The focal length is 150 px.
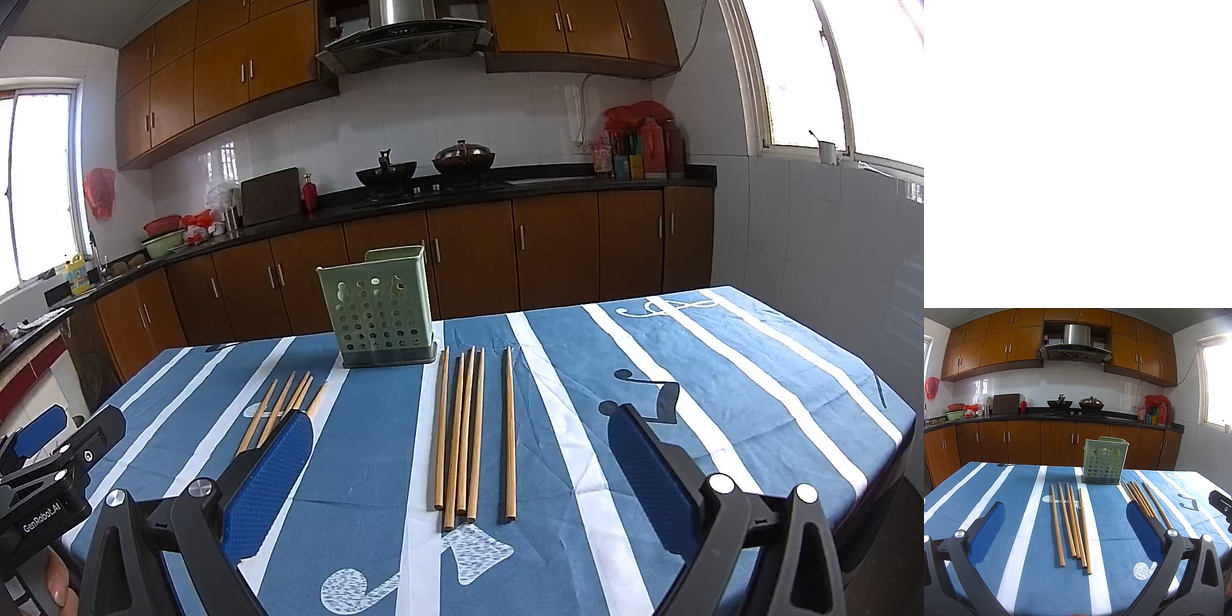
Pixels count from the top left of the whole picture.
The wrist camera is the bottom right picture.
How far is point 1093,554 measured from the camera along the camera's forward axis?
0.717 ft

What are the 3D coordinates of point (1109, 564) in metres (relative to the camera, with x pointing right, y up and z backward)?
(0.056, -0.172, -0.199)

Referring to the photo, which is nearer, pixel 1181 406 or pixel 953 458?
pixel 953 458

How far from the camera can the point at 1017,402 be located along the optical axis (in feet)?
5.904

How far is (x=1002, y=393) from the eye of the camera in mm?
1771

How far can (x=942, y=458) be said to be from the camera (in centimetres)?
110.0

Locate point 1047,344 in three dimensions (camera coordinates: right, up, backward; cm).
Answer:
(-39.5, 171.1, -157.5)

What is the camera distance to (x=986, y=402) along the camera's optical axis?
1704 mm

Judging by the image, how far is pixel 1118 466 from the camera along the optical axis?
452 mm

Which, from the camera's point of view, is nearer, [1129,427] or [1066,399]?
[1129,427]

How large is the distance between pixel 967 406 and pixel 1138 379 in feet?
8.787

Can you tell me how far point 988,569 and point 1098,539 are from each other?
0.209m

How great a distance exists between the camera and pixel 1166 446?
1.712 metres

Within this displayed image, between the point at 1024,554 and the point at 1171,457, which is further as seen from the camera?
the point at 1171,457

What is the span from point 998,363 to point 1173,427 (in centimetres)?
260.9

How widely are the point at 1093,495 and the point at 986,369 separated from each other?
2107 mm

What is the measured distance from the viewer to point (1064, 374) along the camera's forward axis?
5.900 feet
